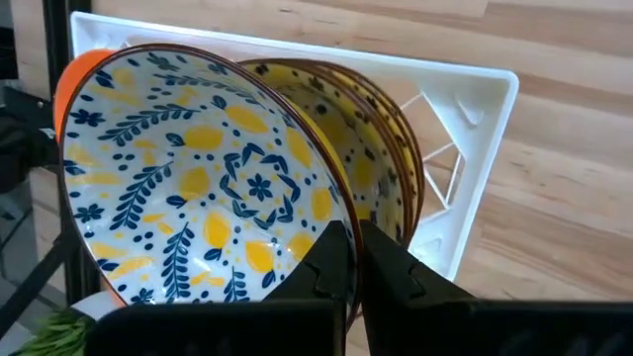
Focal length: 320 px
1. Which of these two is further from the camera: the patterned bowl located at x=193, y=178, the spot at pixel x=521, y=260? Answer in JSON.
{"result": "spot at pixel x=521, y=260"}
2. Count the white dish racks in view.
One
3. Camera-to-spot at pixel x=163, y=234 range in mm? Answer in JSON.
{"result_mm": 158}
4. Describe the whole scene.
A white dish rack sits on a light wooden surface, holding yellow patterned dishes on edge. In front of them is a large white bowl with yellow and dark blue leaf and flower designs, with something orange showing behind it. Dark gripper parts reach in from the bottom, and something green and leafy is at the lower left.
